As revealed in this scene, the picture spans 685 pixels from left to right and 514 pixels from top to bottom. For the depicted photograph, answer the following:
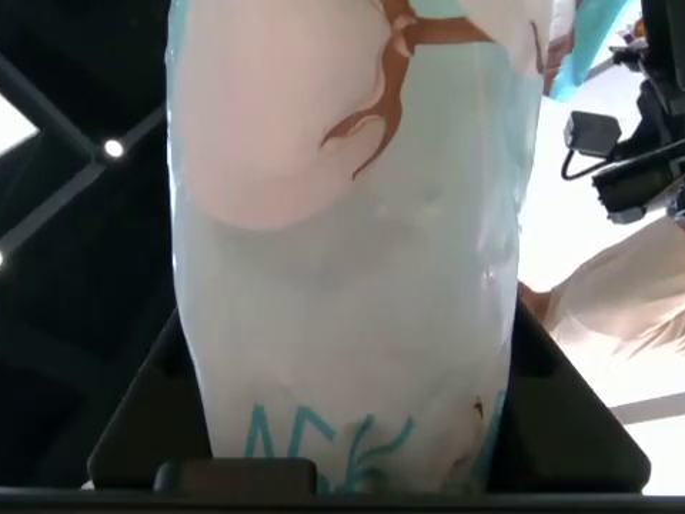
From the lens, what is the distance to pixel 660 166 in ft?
1.662

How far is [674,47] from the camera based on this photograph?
447mm

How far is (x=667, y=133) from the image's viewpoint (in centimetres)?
48.9

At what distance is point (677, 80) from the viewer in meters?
0.452

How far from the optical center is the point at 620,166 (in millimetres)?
522
